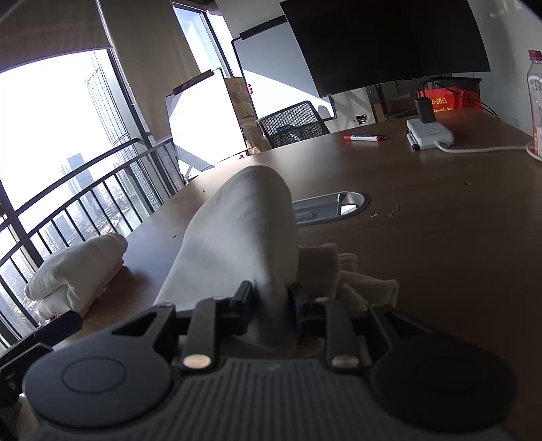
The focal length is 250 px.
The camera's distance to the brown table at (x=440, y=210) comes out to 0.291 m.
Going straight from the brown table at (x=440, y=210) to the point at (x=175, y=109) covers 2.243 m.
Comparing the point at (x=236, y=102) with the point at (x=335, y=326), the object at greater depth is the point at (x=236, y=102).
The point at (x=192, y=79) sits 1.864 m from the camera.
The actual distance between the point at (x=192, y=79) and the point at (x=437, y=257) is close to 2.302 m.
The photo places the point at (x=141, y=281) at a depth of 0.446 m.
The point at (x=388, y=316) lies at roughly 0.080 m from the camera.
